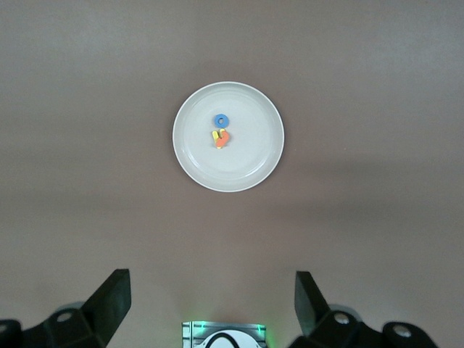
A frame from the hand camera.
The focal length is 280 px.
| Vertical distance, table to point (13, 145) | 0.0 centimetres |
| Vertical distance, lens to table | 51.9 centimetres |
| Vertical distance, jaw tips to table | 38.0 centimetres |
